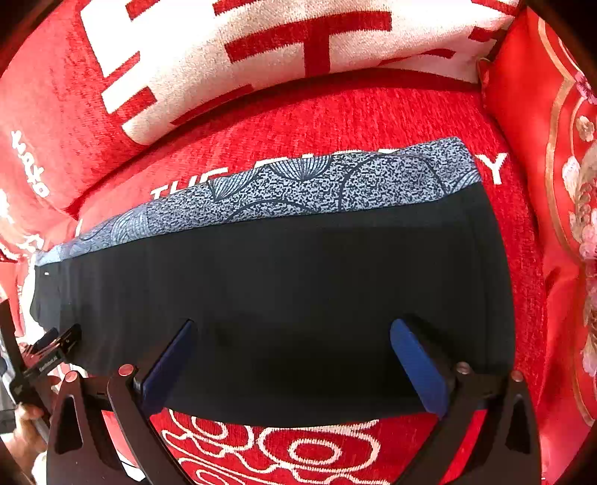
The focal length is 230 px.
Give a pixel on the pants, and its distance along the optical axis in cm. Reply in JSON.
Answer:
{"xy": [298, 298], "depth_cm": 10.6}

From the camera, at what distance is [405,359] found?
7.7cm

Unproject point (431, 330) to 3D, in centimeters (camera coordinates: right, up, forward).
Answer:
(6.2, -3.5, 8.5)

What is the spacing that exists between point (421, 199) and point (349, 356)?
0.08 metres

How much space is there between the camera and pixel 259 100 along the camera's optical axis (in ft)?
0.48

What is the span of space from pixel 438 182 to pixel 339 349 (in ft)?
0.32

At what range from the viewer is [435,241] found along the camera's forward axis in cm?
9.3

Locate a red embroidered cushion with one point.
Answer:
[560, 186]

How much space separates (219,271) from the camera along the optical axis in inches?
4.79

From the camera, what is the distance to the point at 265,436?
0.321 feet

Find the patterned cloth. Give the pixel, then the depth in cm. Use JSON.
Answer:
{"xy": [335, 183], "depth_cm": 10.8}

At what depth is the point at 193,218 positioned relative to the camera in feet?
0.43

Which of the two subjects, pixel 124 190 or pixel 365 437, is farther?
pixel 124 190

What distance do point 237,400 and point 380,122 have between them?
18.2 cm

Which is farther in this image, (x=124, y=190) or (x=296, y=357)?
(x=124, y=190)

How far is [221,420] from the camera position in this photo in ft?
0.34

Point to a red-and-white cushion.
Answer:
(261, 56)

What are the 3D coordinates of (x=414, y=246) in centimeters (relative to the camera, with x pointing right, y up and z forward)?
(5.6, 0.3, 9.6)

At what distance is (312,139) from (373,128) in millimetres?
38

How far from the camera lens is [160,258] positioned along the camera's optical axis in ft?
0.45
